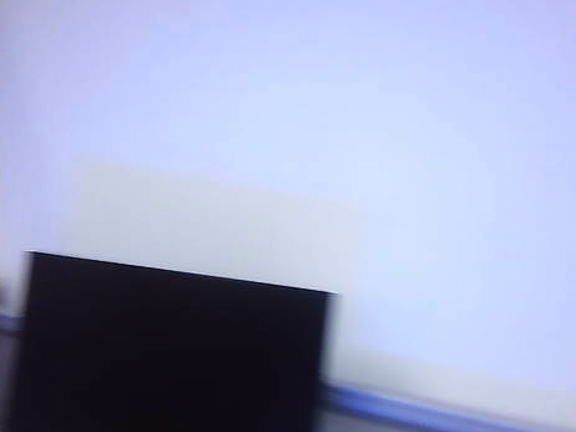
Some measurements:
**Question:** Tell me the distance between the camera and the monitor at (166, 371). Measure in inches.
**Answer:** 32.7

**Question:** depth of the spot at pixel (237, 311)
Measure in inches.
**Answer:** 31.4

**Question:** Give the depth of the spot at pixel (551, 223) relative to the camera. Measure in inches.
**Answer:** 29.8

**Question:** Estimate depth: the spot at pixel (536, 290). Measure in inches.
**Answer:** 30.0

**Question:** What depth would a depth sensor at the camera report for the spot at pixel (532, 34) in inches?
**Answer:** 30.1

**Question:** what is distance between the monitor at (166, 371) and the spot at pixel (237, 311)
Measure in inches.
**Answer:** 5.8

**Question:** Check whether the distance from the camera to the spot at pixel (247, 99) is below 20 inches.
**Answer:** No.

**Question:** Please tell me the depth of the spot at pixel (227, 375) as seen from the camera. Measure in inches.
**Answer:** 31.4

